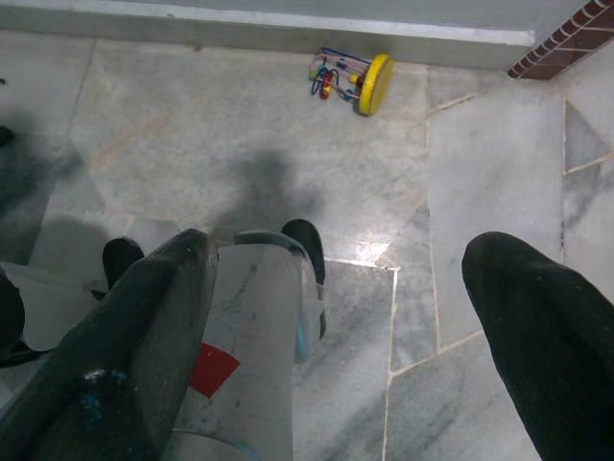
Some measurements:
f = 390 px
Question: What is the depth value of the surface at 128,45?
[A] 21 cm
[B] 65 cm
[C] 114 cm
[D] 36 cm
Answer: B

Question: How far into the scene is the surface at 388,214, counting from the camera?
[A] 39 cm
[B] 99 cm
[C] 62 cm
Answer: C

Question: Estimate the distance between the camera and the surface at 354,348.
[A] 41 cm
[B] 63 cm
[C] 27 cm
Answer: B

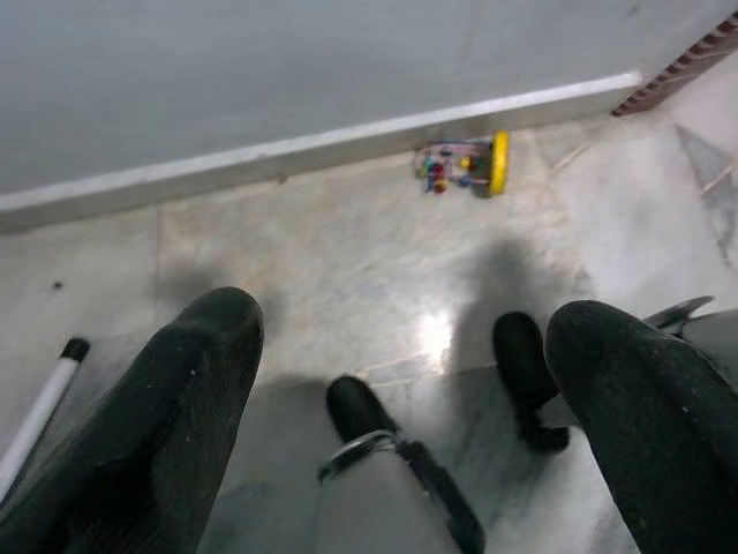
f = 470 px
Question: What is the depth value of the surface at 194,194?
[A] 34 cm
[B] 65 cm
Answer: B

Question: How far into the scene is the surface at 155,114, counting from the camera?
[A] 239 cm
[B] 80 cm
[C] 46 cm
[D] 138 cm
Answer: C

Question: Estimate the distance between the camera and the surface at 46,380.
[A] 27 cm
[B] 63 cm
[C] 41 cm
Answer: B

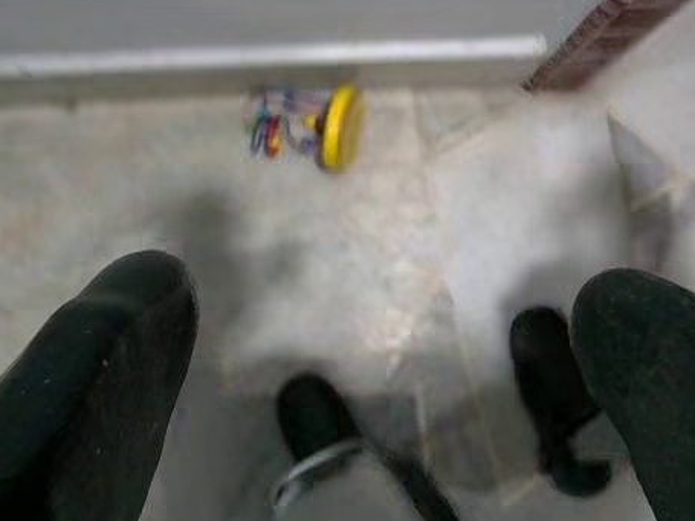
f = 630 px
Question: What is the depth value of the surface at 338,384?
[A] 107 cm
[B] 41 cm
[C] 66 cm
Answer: C

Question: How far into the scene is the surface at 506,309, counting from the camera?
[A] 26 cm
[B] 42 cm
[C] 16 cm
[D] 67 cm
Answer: D

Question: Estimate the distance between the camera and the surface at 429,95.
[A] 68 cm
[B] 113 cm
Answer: A

